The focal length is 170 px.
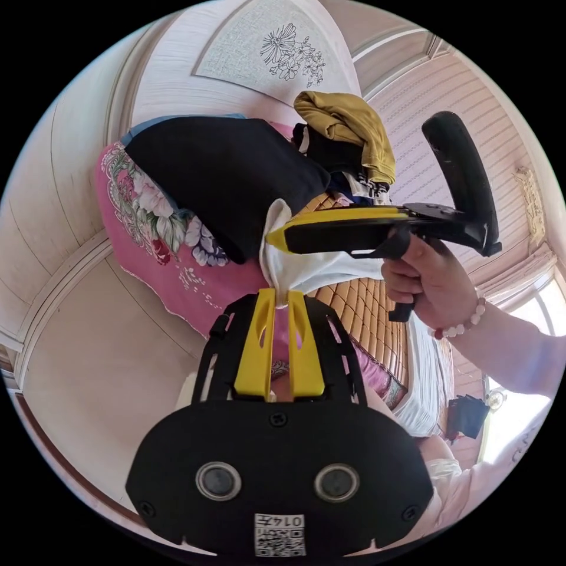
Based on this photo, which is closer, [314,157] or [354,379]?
[354,379]

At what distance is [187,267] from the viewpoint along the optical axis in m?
0.212

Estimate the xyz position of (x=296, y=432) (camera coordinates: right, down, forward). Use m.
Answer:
(0.004, 0.046, 0.041)

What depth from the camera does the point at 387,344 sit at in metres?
0.308

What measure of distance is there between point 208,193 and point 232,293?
130 millimetres

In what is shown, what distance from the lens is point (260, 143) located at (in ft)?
0.797

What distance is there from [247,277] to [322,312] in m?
0.128

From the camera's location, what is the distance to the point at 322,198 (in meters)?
0.400

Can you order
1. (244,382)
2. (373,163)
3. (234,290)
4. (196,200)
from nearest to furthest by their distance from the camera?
(244,382)
(196,200)
(234,290)
(373,163)

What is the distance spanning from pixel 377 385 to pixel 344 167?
1.657ft

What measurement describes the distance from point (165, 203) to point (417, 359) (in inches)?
27.30

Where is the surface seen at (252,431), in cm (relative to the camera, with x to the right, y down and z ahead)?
(-1.0, 4.6, 4.1)

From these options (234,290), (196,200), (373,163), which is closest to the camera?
(196,200)

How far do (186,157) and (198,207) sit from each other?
0.083 metres

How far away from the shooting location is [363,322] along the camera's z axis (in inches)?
11.16

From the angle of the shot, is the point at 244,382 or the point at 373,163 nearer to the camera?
the point at 244,382

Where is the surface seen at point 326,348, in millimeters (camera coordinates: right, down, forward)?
(20, 29, 77)

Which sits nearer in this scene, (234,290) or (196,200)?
(196,200)

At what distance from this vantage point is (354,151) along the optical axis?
0.302m

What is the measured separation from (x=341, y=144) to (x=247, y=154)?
0.273 m

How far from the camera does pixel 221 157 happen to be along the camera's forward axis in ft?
0.593

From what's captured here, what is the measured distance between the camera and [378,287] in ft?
1.262

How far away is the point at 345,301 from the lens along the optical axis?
27.4 centimetres
